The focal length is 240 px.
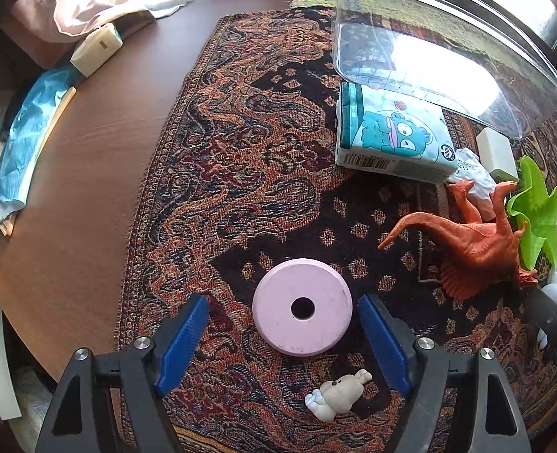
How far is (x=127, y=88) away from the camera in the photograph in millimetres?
187

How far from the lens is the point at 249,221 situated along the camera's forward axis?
13.8 centimetres

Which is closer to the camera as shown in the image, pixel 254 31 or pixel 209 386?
pixel 209 386

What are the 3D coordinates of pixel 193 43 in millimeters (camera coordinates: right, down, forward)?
(-99, -213, 198)

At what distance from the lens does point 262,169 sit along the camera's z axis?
0.483 feet

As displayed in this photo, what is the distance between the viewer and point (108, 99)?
188mm

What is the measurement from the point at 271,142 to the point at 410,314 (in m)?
0.14

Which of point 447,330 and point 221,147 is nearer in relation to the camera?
point 447,330

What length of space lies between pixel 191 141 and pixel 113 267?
10.9 centimetres

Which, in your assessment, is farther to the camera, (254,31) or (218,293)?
(254,31)

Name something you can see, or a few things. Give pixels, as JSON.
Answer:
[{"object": "pink ring", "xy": [302, 306]}, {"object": "tissue pack", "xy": [395, 139]}, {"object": "crumpled white wrapper", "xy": [475, 179]}, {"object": "white box", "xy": [496, 152]}]

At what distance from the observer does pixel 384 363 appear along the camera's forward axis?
0.258ft

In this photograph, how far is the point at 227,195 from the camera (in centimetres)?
14.4

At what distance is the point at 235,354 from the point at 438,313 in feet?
0.41

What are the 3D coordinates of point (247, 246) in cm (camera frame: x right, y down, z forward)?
(-1.8, 1.2, 13.4)

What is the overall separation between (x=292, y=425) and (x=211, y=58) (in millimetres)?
307

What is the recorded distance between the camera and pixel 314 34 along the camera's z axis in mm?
185

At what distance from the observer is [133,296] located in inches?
5.19
